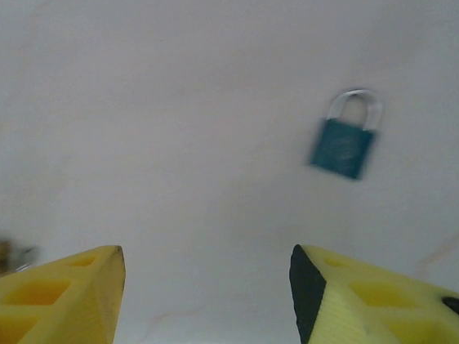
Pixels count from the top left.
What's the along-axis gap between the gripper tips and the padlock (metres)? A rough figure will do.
0.06

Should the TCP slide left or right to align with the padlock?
right

